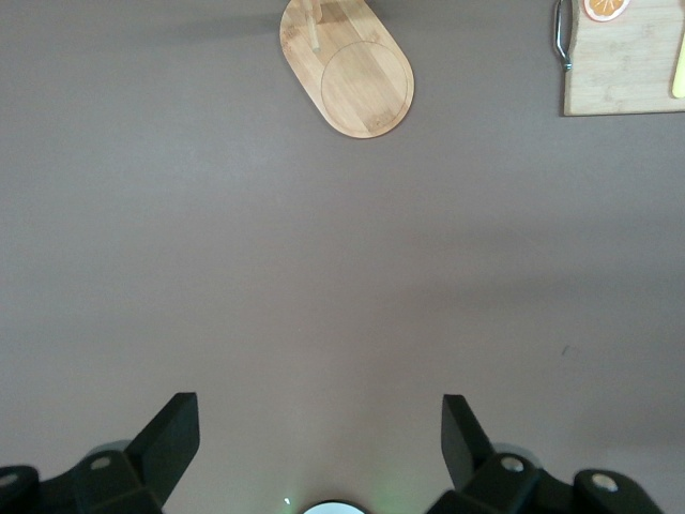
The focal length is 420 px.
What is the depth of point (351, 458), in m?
0.686
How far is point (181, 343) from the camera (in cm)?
65.8
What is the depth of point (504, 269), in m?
0.624
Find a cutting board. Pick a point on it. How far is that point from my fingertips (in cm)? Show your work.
Where the fingertips would meet: at (319, 418), depth ≈ 16.4 cm
Cutting board: at (358, 77), depth ≈ 57.4 cm
Ahead = object depth - fingertip depth = 57.4 - 16.4 = 41.0 cm
Right of the fingertips ≈ 2.7 cm
Down from the fingertips ≈ -31.7 cm
Distance = √(ahead² + right² + down²) = √(41.0² + 2.7² + (-31.7)²) = 51.9 cm
